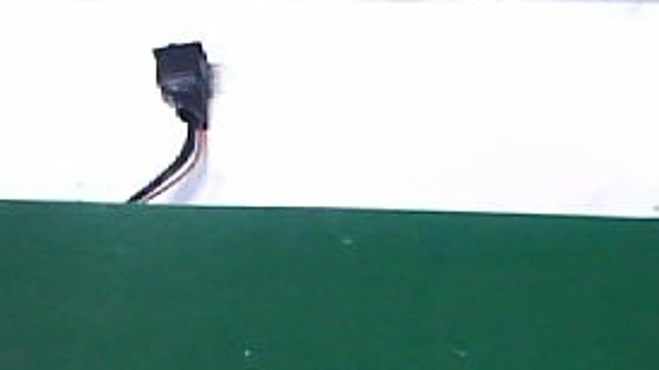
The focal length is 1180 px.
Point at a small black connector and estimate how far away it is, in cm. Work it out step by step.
Position in the image: (186, 85)
Edge pixels: (181, 43), (189, 124)
Apparent size = √((189 − 181)² + (124 − 43)²) = 81 px
Physical size ≈ 3.6 cm
Distance from the camera = focal length × physical size ÷ apparent size = 1180 × 3.6 ÷ 81 = 52.4 cm
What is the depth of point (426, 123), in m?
0.486
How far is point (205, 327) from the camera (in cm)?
35.3
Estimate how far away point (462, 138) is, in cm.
48.0
